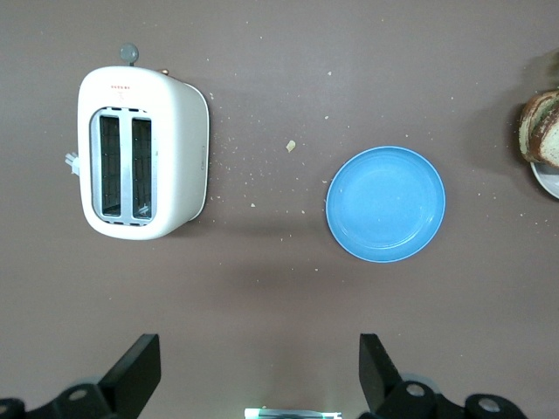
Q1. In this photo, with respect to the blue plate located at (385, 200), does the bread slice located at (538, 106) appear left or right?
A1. right

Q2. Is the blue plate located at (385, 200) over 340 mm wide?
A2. no

